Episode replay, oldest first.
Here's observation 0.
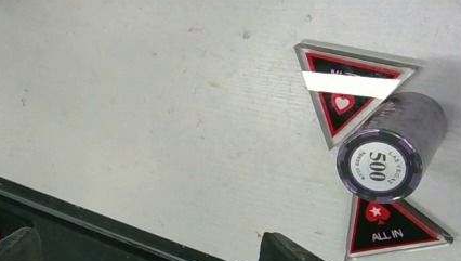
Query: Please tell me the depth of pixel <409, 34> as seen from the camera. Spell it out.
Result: twenty-eight centimetres
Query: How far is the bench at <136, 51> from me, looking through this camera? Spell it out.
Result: thirty-eight centimetres
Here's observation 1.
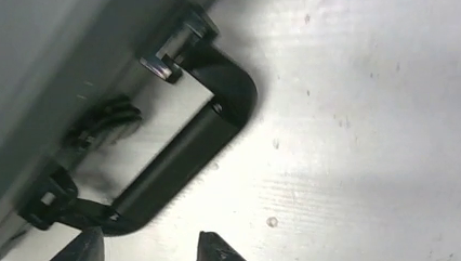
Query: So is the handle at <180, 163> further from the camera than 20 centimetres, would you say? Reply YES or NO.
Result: YES
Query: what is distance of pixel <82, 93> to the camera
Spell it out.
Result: twenty centimetres
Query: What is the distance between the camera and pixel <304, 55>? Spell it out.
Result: twenty-six centimetres
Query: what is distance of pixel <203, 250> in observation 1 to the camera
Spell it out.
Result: thirteen centimetres
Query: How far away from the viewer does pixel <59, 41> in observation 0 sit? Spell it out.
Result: forty-two centimetres
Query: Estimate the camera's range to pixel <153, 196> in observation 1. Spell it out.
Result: twenty-seven centimetres
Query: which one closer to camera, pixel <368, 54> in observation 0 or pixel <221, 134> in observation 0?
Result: pixel <368, 54> in observation 0
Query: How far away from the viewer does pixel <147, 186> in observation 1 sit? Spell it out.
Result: twenty-seven centimetres
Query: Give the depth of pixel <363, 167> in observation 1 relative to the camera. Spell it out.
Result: twenty-six centimetres
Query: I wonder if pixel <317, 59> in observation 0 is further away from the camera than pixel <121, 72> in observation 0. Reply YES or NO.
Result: NO
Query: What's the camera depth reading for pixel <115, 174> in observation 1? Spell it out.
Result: thirty centimetres
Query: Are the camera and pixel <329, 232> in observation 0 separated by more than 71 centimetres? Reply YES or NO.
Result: NO
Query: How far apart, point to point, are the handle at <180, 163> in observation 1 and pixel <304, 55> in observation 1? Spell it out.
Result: nine centimetres
